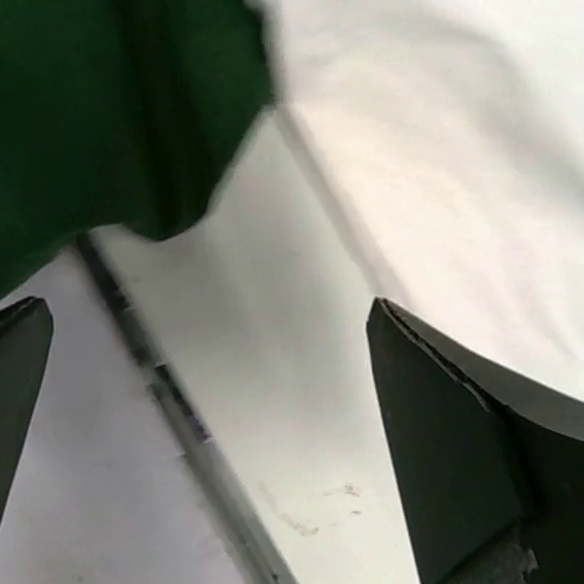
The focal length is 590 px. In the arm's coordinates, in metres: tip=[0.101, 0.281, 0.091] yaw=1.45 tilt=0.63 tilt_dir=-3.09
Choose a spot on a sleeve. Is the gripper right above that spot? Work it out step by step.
Sleeve: at (52, 86)
Where the gripper would land: (243, 235)
Offset right in the image ≈ -0.060 m
Offset up in the image ≈ 0.053 m
Image right, in the arm's axes = (cos(yaw), sin(yaw)) = (cos(1.45), sin(1.45)) = (0.121, 0.993)
Image up, in the arm's axes = (-sin(yaw), cos(yaw)) = (-0.993, 0.121)
Move = offset right * image right + offset up * image up = -0.060 * (0.121, 0.993) + 0.053 * (-0.993, 0.121) = (-0.060, -0.053) m
Goal = tip + move = (0.101, 0.281) + (-0.060, -0.053) = (0.041, 0.228) m
Distance to move = sqrt((-0.060)^2 + (-0.053)^2) = 0.080 m
Lined up (within 0.02 m)? 0.080 >= 0.02, so no
